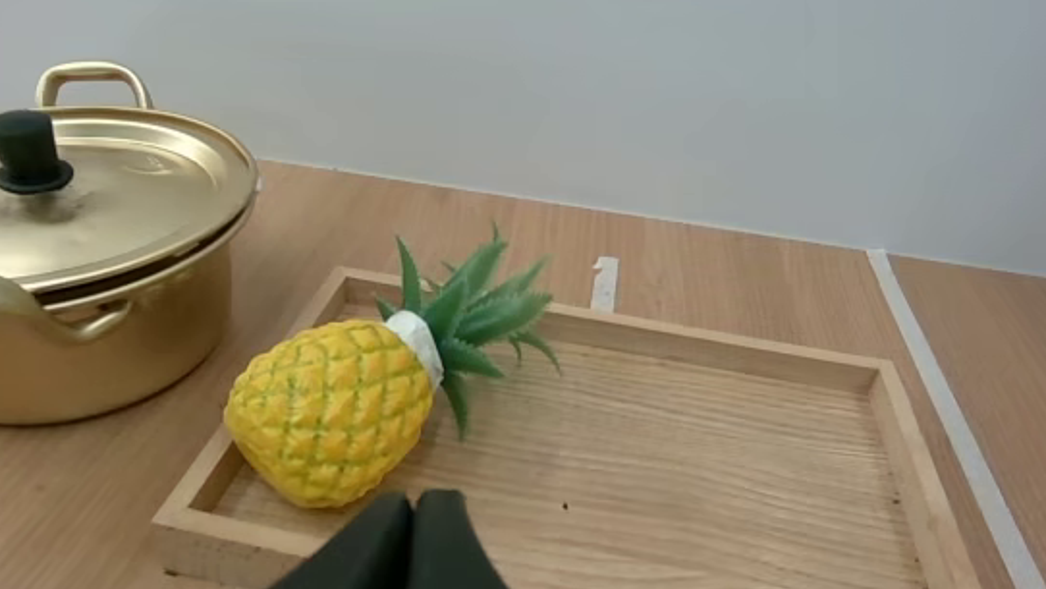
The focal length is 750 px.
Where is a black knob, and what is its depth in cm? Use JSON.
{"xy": [20, 132], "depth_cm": 28.3}
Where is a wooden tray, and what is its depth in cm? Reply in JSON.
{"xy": [711, 506], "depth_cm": 27.9}
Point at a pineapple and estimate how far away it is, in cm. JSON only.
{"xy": [329, 410], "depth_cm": 23.2}
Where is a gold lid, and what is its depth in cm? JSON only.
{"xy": [161, 180], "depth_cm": 32.0}
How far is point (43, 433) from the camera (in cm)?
29.4
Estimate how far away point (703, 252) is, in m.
0.450
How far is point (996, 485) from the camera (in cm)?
31.0
